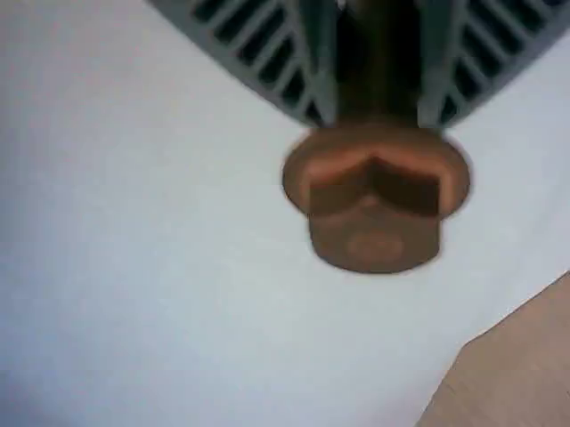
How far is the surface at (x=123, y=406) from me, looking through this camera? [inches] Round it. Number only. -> 11
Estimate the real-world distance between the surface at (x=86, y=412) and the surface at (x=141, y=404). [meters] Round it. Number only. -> 0.04
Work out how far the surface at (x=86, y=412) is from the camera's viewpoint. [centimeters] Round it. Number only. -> 27
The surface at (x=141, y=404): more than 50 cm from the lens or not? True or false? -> False.
